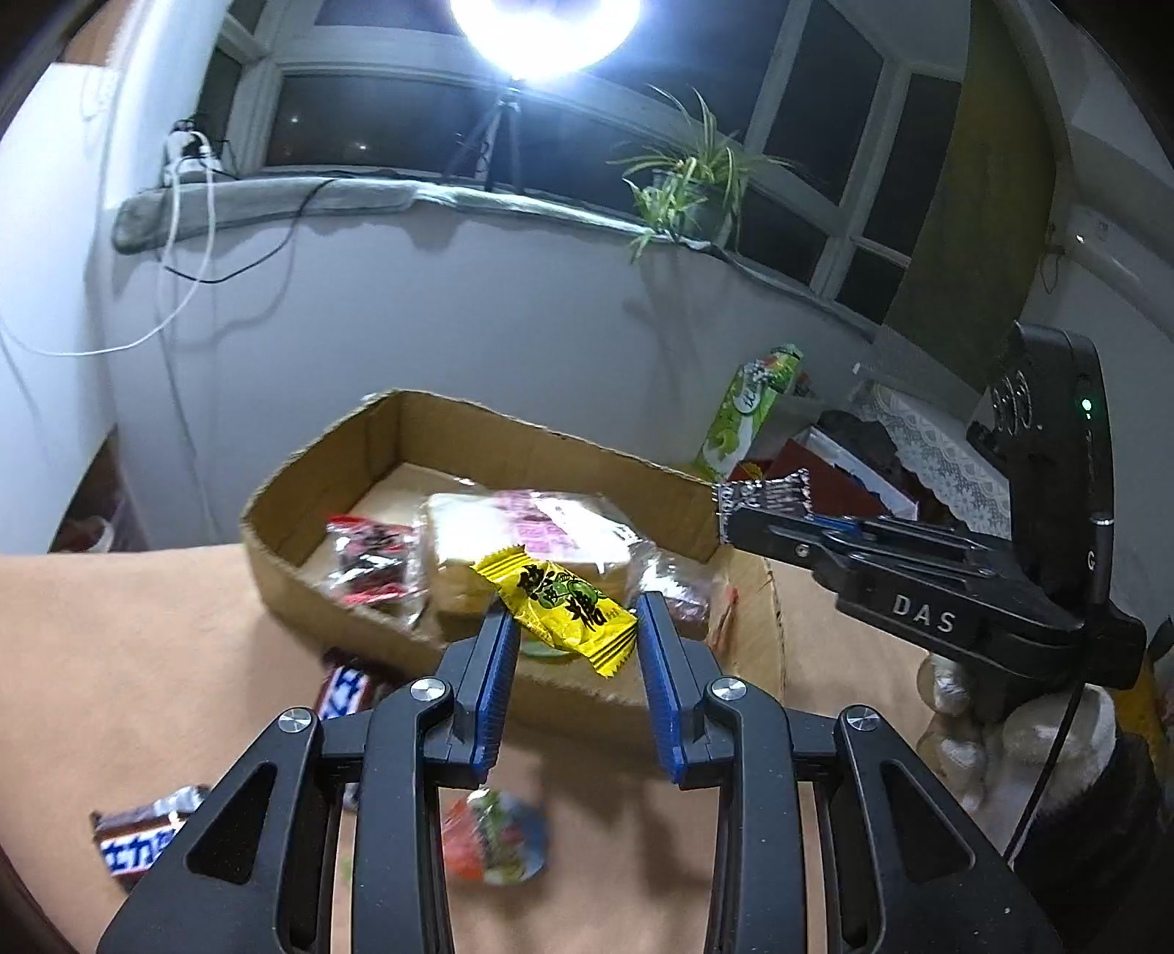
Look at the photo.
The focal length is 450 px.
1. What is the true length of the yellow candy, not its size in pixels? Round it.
around 0.05 metres
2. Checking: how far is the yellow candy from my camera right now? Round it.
around 0.11 metres
